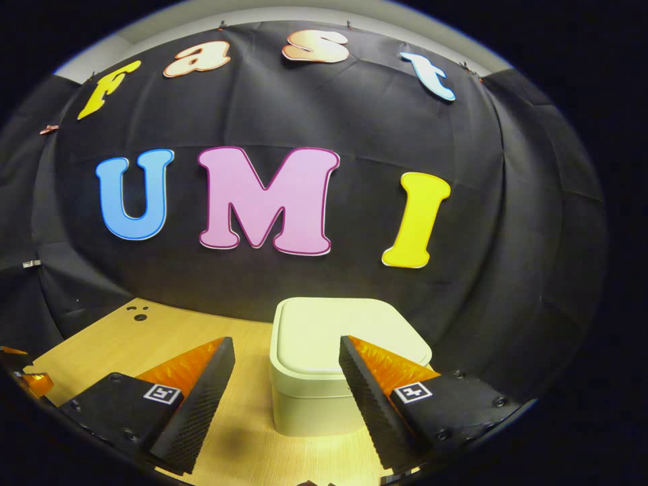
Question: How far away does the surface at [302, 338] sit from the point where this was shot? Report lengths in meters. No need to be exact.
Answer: 0.24

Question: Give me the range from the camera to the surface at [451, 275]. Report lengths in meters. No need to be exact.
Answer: 0.62

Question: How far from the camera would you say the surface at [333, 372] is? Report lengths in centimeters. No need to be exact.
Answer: 18

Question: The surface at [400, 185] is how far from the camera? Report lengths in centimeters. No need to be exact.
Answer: 51

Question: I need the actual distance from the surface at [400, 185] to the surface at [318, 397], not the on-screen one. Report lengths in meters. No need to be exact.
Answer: 0.52

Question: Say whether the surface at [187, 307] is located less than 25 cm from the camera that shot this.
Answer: no

